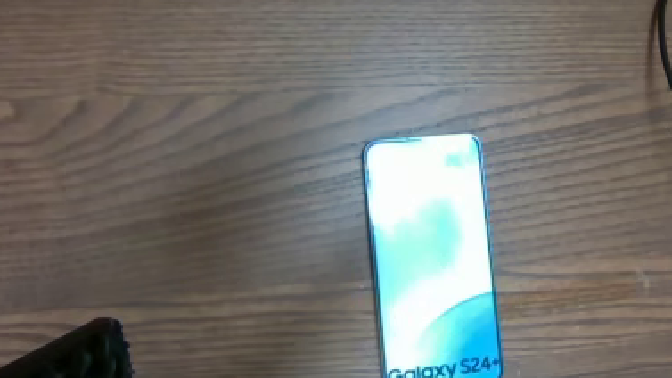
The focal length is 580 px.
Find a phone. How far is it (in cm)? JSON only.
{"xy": [426, 189], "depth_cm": 36.6}
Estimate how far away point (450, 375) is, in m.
0.357
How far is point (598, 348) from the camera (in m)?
0.384
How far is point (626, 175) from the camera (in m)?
0.400
